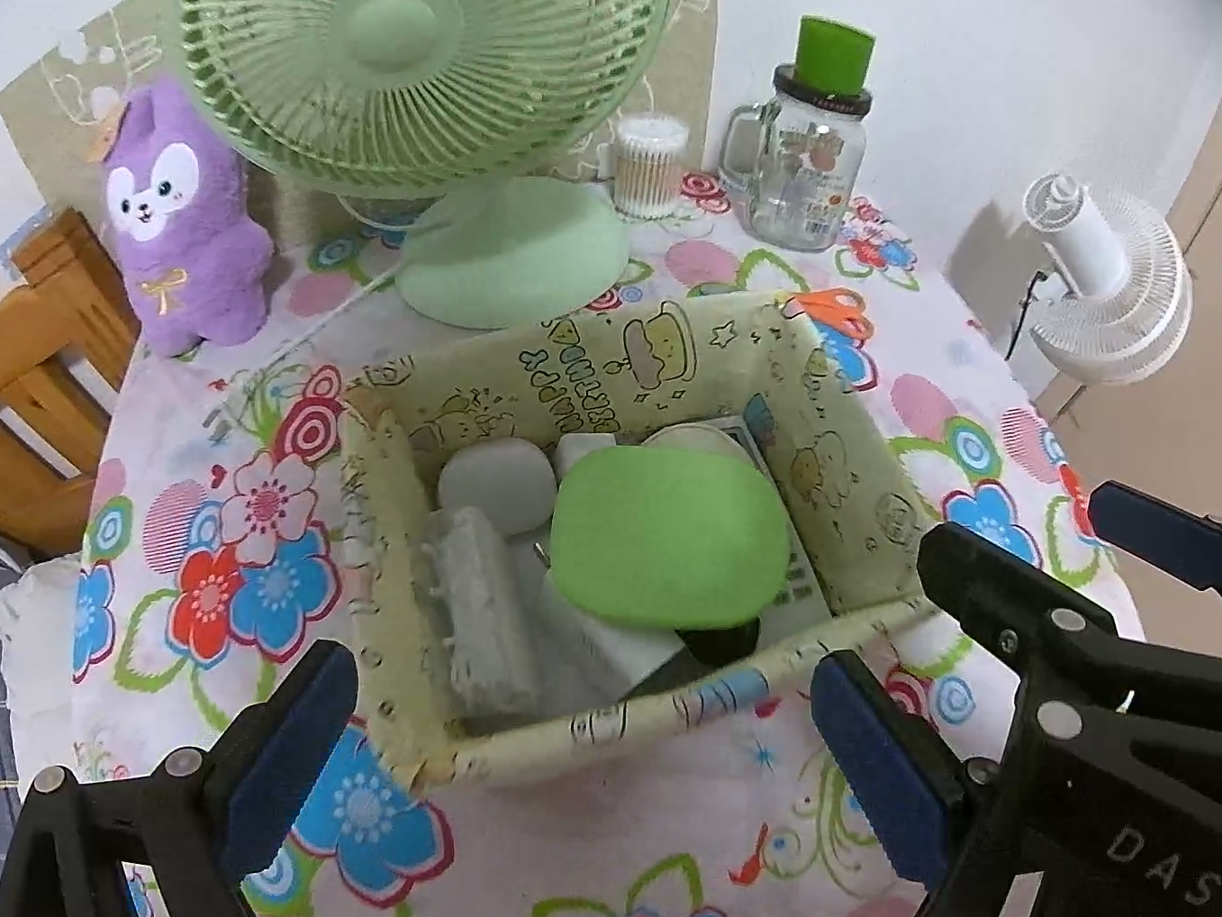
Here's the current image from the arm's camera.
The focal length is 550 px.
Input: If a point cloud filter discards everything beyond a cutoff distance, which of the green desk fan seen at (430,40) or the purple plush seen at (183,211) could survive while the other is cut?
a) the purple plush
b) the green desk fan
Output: b
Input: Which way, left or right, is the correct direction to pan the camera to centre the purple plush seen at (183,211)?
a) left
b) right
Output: a
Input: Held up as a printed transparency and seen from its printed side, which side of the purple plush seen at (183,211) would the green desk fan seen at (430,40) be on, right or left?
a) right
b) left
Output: a
